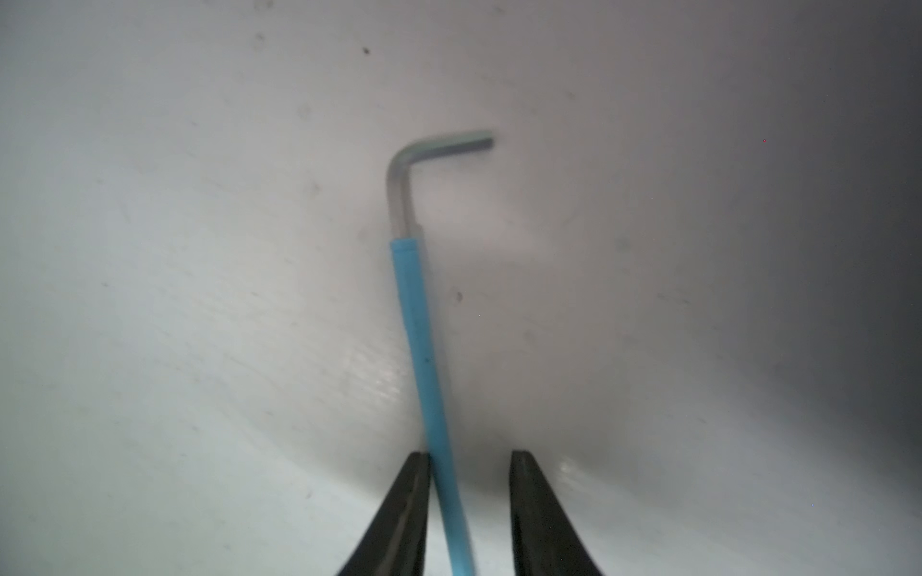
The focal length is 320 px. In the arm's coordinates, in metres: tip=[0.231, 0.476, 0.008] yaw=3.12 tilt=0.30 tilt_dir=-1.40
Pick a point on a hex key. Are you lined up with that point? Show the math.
Hex key: pixel (421, 324)
Going straight down, the gripper lands at: (464, 461)
Error right in the image: about -0.012 m
Error up in the image: about 0.041 m
Image right, in the arm's axes = (cos(yaw), sin(yaw)) = (cos(3.12), sin(3.12)) = (-1.000, 0.022)
Image up, in the arm's axes = (-sin(yaw), cos(yaw)) = (-0.022, -1.000)
Move = error right * image right + error up * image up = -0.012 * (-1.000, 0.022) + 0.041 * (-0.022, -1.000) = (0.011, -0.041) m
New position = tip + move = (0.231, 0.476) + (0.011, -0.041) = (0.242, 0.435) m
Length of the move = sqrt(0.011^2 + (-0.041)^2) = 0.042 m
Lined up (within 0.02 m)? 0.042 >= 0.02, so no
